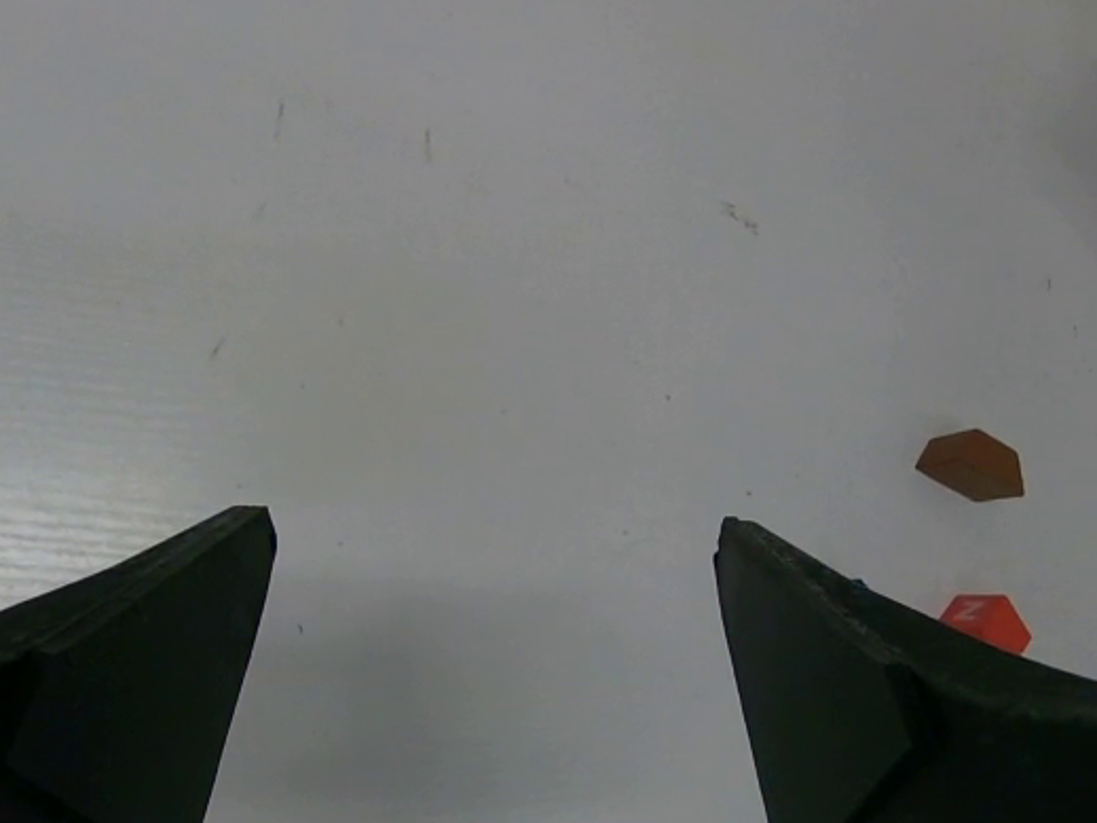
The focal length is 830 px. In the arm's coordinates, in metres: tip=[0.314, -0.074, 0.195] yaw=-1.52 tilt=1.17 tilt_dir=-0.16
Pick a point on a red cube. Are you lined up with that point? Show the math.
Red cube: at (983, 616)
Going straight down, the gripper lands at: (291, 588)
Error right in the picture ≈ 0.351 m
Error up in the picture ≈ -0.006 m
Picture right, in the arm's axes = (cos(yaw), sin(yaw)) = (cos(-1.52), sin(-1.52)) = (0.051, -0.999)
Picture up, in the arm's axes = (-sin(yaw), cos(yaw)) = (0.999, 0.051)
Move = error right * picture right + error up * picture up = 0.351 * (0.051, -0.999) + (-0.006) * (0.999, 0.051) = (0.012, -0.351) m
Goal = tip + move = (0.314, -0.074) + (0.012, -0.351) = (0.326, -0.425) m
Distance to move = sqrt(0.012^2 + (-0.351)^2) = 0.351 m
Lined up (within 0.02 m)? 0.351 >= 0.02, so no
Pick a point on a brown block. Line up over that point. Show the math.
Brown block: at (975, 464)
Going straight down, the gripper lands at: (291, 588)
Error right in the picture ≈ 0.350 m
Error up in the picture ≈ 0.074 m
Picture right, in the arm's axes = (cos(yaw), sin(yaw)) = (cos(-1.52), sin(-1.52)) = (0.051, -0.999)
Picture up, in the arm's axes = (-sin(yaw), cos(yaw)) = (0.999, 0.051)
Move = error right * picture right + error up * picture up = 0.350 * (0.051, -0.999) + 0.074 * (0.999, 0.051) = (0.092, -0.346) m
Goal = tip + move = (0.314, -0.074) + (0.092, -0.346) = (0.406, -0.420) m
Distance to move = sqrt(0.092^2 + (-0.346)^2) = 0.358 m
Lined up before moving (within 0.02 m)? 0.358 >= 0.02, so no
